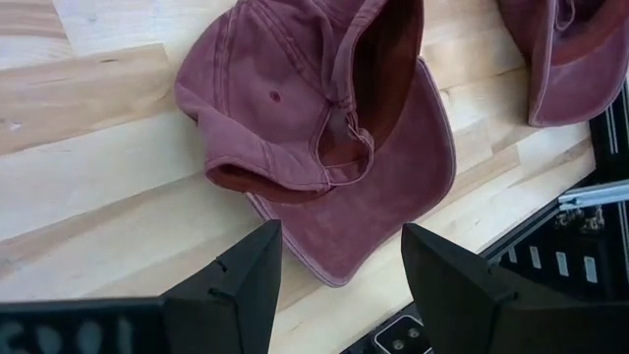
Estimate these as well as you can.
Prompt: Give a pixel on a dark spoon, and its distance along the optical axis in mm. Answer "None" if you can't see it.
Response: None

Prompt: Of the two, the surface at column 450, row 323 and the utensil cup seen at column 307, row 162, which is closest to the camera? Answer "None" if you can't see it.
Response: None

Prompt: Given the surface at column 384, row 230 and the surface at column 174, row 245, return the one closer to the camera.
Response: surface at column 174, row 245

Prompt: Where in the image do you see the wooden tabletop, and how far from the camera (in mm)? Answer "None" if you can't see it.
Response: column 88, row 168, 192 mm

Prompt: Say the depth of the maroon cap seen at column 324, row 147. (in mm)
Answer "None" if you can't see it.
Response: 261

